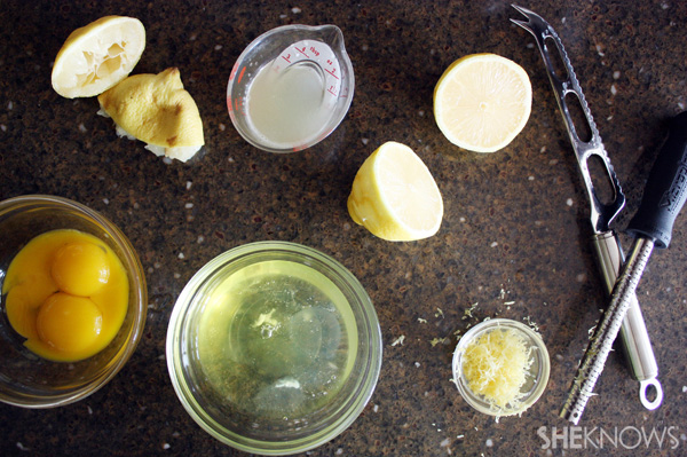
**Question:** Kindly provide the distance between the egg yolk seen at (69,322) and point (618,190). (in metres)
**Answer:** 0.333 m

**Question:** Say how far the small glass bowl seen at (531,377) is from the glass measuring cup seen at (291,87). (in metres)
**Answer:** 0.234 m

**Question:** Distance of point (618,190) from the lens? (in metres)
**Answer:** 0.419 m

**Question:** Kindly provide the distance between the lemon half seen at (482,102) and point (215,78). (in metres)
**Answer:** 0.163 m

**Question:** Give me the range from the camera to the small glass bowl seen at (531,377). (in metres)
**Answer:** 0.420 m

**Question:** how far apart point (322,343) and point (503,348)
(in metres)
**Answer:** 0.113 m

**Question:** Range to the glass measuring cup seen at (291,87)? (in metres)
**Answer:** 0.412 m

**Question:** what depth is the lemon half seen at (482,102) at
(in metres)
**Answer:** 0.403 m

